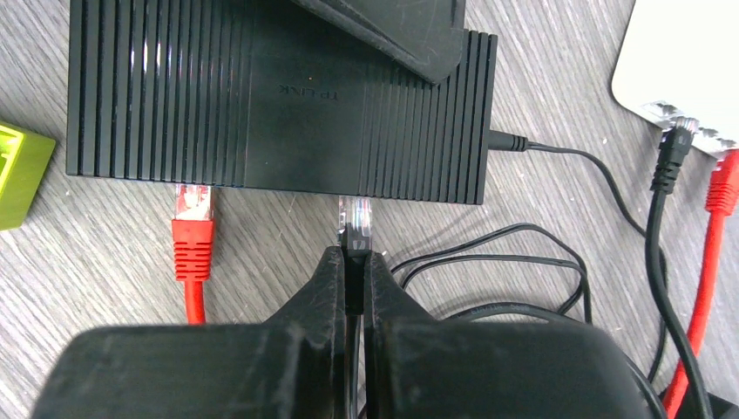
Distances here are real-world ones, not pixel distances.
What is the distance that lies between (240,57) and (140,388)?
10.9 cm

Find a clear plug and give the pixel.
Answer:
(355, 217)

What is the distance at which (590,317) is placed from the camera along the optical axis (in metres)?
0.191

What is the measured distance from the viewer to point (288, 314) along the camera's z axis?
0.084 m

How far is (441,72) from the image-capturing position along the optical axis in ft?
0.422

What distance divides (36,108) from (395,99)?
12.3 centimetres

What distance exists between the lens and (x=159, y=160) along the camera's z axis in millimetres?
114

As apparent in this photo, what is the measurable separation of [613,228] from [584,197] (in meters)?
0.027

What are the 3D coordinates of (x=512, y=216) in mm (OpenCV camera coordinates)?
(71, 1, 181)

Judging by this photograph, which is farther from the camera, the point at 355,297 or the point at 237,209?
the point at 237,209

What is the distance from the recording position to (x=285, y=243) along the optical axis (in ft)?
0.504

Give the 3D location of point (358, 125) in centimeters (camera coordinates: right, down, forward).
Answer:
(-0.2, -3.0, 12.9)

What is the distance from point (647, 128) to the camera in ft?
0.654

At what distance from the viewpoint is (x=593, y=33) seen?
0.608ft

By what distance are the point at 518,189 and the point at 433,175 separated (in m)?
0.065

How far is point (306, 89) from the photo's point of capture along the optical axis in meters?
0.123

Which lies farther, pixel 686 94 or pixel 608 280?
pixel 608 280
